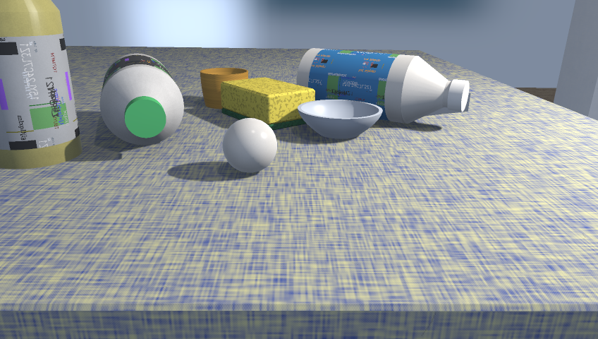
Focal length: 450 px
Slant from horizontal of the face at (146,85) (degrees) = 38
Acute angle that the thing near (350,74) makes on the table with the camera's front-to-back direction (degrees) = 59
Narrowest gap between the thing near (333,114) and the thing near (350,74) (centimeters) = 0.4
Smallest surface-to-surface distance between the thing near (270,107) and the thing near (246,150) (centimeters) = 9.0
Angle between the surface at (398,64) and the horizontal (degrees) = 37
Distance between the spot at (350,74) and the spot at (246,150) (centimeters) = 19.4
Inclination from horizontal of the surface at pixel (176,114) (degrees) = 79
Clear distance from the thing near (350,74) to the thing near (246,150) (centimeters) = 15.2
